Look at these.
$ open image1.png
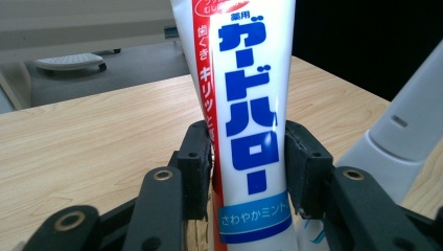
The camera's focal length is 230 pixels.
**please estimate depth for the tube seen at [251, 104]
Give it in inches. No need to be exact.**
3 in

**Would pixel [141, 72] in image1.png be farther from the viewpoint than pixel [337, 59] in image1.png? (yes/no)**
yes

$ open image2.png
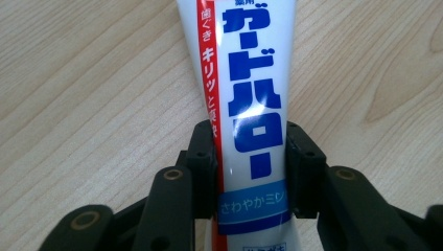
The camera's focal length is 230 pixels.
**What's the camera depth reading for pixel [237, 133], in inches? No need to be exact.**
3 in

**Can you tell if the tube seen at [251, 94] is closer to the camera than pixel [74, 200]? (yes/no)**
yes

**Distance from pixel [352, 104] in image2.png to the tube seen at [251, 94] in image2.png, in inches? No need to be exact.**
3 in

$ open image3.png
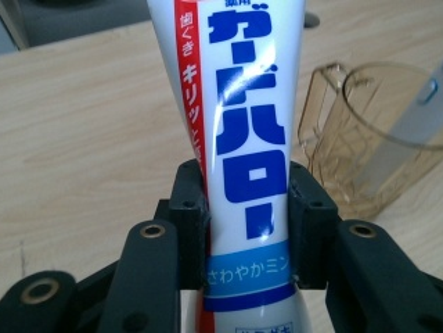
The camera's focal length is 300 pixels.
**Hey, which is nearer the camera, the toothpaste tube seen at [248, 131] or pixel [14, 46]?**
the toothpaste tube seen at [248, 131]

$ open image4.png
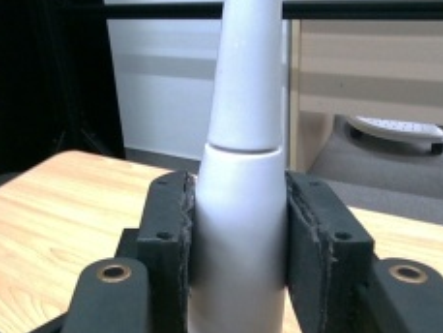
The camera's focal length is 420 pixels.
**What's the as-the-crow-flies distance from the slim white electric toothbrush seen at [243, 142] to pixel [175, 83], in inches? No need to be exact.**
58 in

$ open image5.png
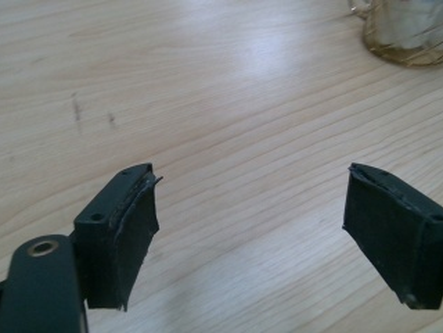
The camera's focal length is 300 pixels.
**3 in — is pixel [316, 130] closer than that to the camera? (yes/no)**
no

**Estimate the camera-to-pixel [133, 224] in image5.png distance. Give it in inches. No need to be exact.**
3 in

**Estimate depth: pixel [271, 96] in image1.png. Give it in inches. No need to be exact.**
3 in

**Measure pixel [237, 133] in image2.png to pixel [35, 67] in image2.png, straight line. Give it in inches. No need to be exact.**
5 in

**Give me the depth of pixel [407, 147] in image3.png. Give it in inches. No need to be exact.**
7 in

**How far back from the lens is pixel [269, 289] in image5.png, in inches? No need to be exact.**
5 in

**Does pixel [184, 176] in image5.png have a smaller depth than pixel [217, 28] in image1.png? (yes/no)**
no

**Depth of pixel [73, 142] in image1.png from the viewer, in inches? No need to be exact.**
11 in

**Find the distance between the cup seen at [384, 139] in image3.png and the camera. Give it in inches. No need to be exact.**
7 in

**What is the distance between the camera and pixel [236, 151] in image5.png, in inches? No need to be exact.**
7 in

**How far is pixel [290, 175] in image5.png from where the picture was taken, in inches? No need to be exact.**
7 in

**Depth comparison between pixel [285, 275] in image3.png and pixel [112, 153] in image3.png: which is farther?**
pixel [112, 153] in image3.png

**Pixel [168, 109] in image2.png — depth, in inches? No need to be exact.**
5 in

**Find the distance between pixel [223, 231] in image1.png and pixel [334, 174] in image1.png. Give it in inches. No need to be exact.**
2 in

